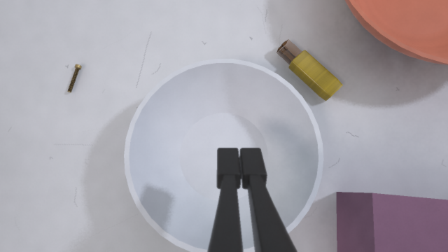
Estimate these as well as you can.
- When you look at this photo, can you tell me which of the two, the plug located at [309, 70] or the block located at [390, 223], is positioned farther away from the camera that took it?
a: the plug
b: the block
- a
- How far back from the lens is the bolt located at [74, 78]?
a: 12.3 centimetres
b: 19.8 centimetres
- b
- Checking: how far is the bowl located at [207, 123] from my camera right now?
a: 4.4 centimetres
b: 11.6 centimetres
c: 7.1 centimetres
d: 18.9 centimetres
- d
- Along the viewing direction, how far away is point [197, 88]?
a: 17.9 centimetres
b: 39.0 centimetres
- a
